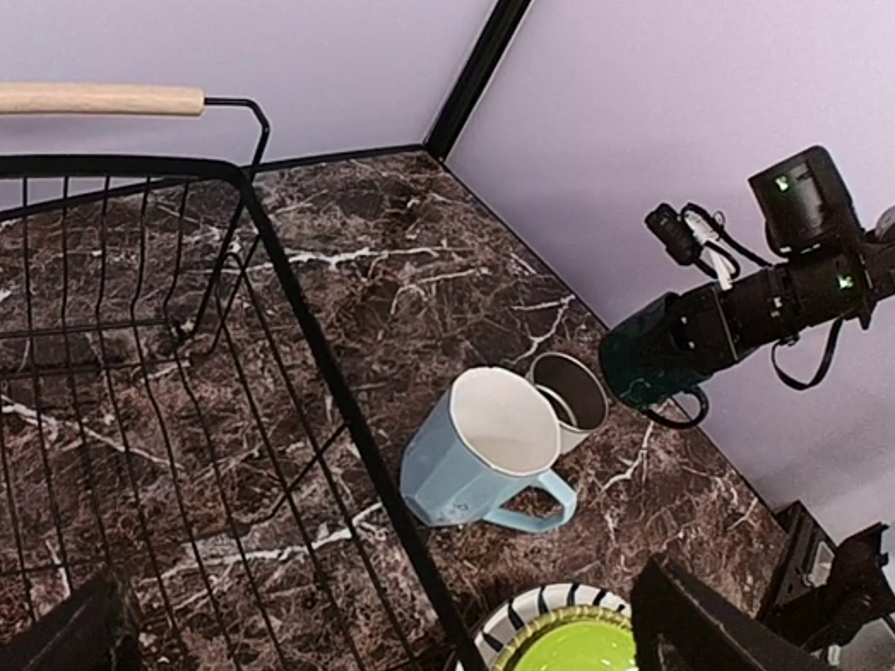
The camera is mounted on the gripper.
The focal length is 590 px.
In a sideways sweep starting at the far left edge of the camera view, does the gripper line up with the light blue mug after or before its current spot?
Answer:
after
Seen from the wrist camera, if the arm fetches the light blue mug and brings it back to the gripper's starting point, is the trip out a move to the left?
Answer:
no
